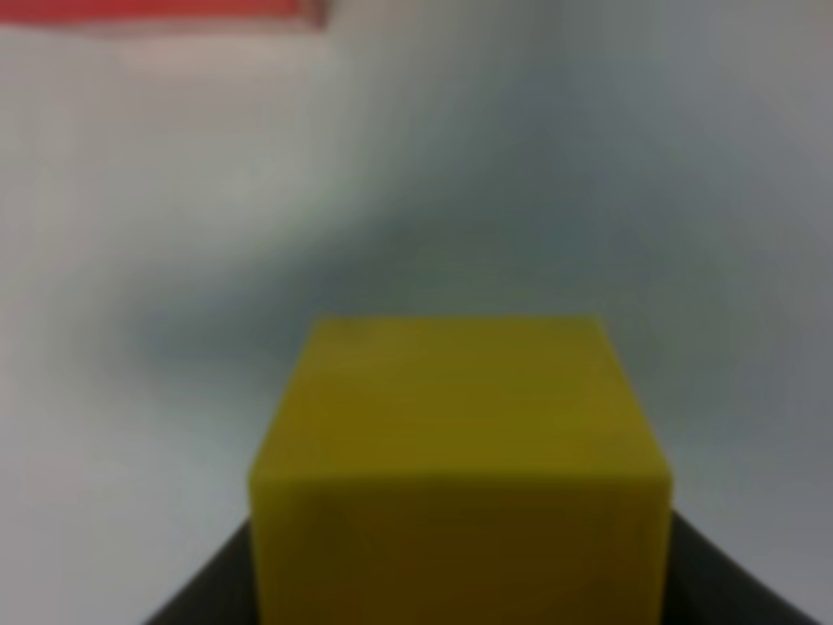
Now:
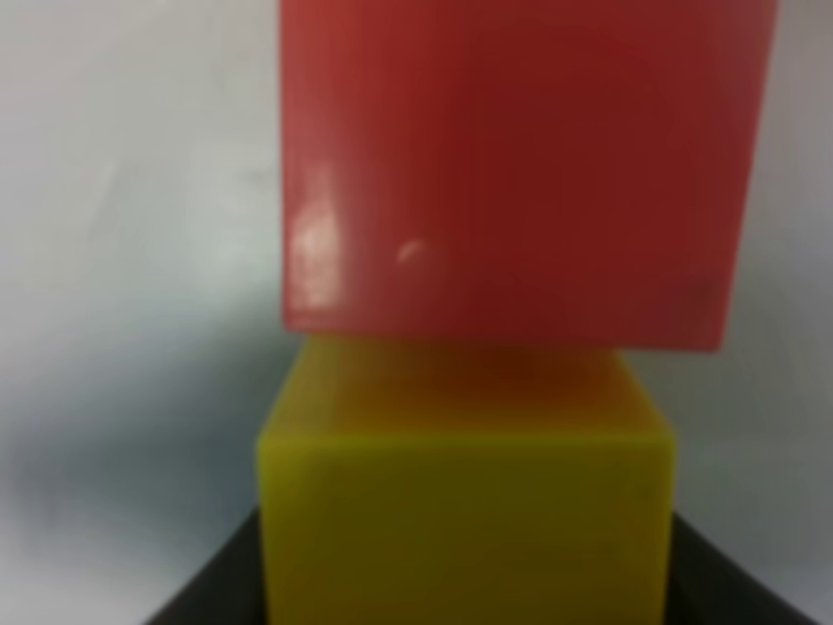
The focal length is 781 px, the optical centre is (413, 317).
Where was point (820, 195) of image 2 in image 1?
out of view
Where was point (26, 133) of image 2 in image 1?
out of view
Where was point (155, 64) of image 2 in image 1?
out of view
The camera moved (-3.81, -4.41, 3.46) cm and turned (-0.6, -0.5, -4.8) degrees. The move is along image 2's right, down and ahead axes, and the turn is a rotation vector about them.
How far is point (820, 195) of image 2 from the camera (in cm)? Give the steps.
Same point in image 1: out of view, so can't triangulate
Estimated depth ≈ 11.0 cm
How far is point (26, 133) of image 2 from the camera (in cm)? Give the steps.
Same point in image 1: out of view, so can't triangulate
Estimated depth ≈ 11.1 cm
